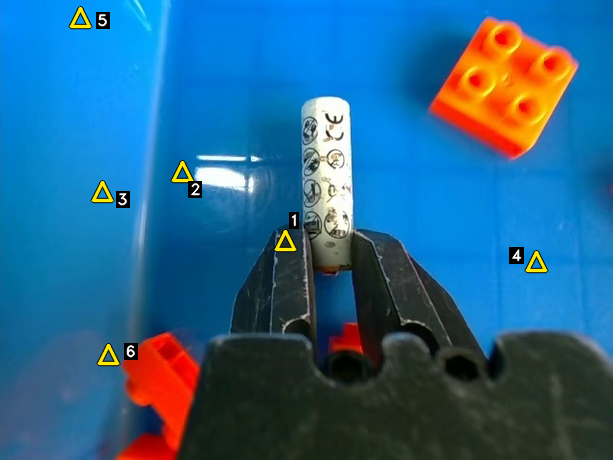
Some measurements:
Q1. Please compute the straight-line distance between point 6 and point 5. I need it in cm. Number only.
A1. 10.8

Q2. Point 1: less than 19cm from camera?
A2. Yes

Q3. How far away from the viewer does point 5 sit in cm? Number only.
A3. 12.3

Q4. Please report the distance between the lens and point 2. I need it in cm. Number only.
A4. 11.6

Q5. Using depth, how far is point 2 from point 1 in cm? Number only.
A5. 4.1

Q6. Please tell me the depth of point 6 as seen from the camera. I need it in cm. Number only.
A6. 10.5

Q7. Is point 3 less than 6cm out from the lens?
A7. No

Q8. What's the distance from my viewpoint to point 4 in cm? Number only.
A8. 11.2

